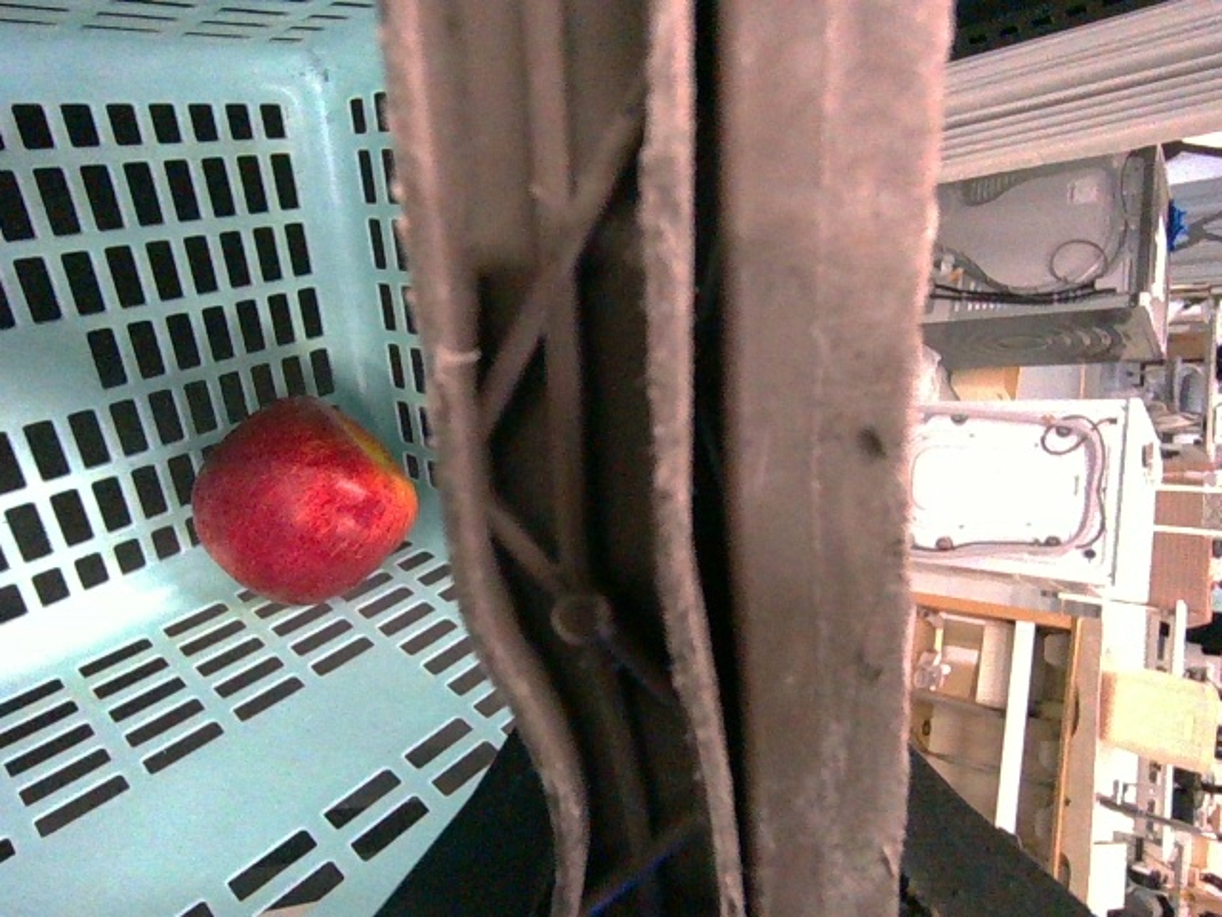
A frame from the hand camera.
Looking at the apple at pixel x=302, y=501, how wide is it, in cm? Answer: 6.8 centimeters
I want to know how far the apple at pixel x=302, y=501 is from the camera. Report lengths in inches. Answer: 10.2 inches
